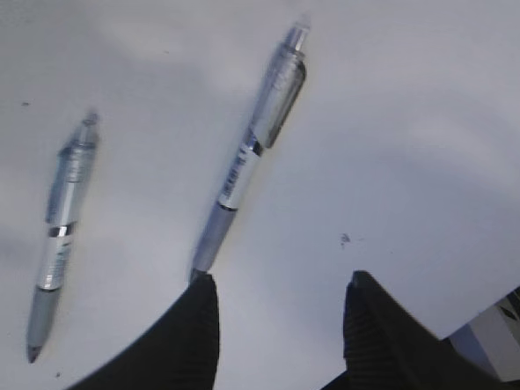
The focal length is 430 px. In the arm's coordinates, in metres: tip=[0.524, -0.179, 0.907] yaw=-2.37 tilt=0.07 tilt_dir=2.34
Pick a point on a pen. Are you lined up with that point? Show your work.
Pen: pixel (251, 158)
Going straight down, the gripper lands at: (275, 144)
Error right in the picture ≈ -0.012 m
Error up in the picture ≈ -0.005 m
Picture right, in the arm's axes = (cos(yaw), sin(yaw)) = (cos(-2.37), sin(-2.37)) = (-0.717, -0.697)
Picture up, in the arm's axes = (-sin(yaw), cos(yaw)) = (0.697, -0.717)
Move = error right × picture right + error up × picture up = -0.012 × (-0.717, -0.697) + (-0.005) × (0.697, -0.717) = (0.005, 0.012) m
Target = tip + move = (0.524, -0.179) + (0.005, 0.012) = (0.529, -0.167) m
Distance to move = √(0.005² + 0.012²) = 0.013 m
Lined up (within 0.02 m)? 0.013 < 0.02, so yes
